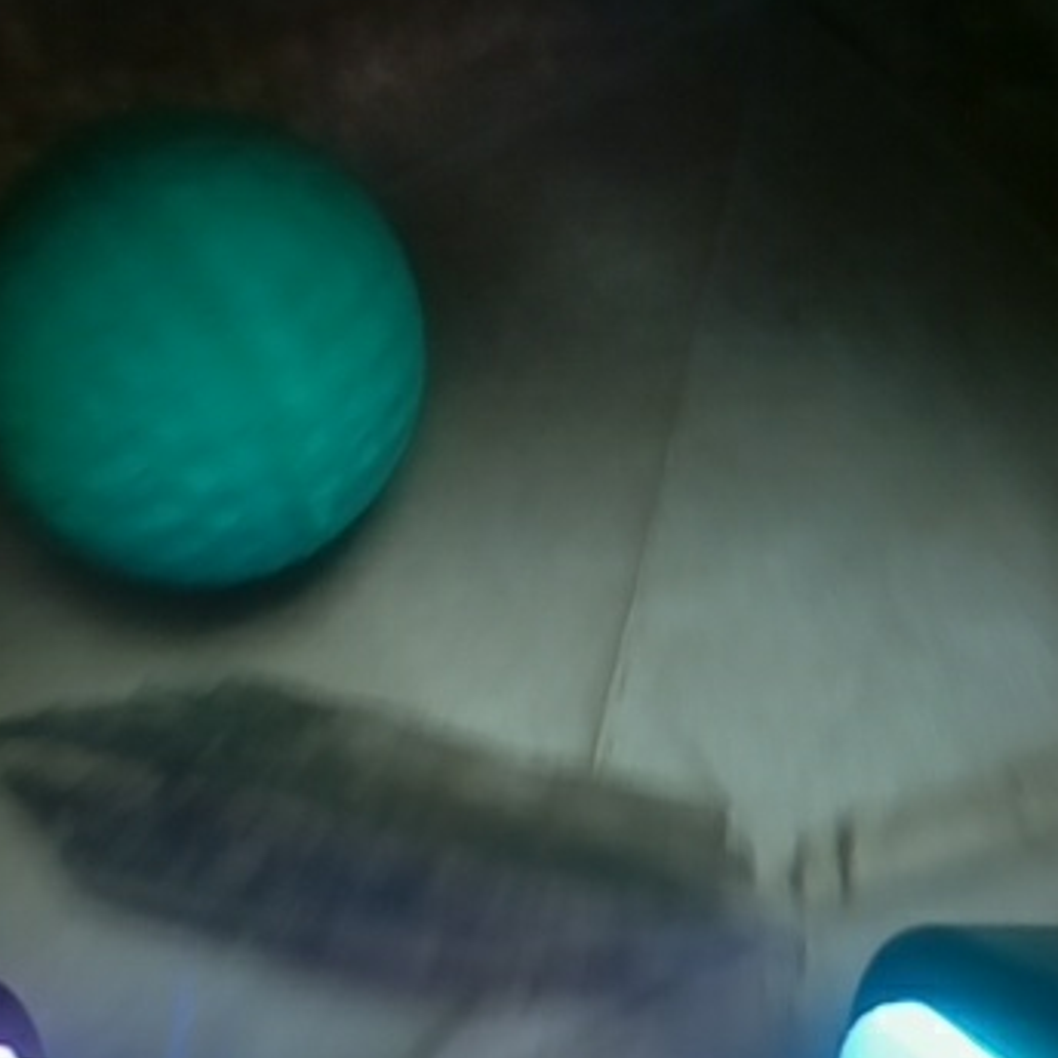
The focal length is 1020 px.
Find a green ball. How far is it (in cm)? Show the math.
Position in the image: (198, 355)
Edges: (29, 185), (360, 515)
Size in pixels = √((360 − 29)² + (515 − 185)²) = 467 px
True size ≈ 3.7 cm
Depth = focal length × true size ÷ size in pixels = 1020 × 3.7 ÷ 467 = 8.1 cm
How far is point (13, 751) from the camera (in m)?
0.098
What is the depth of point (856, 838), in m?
0.091
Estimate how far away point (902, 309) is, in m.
0.102
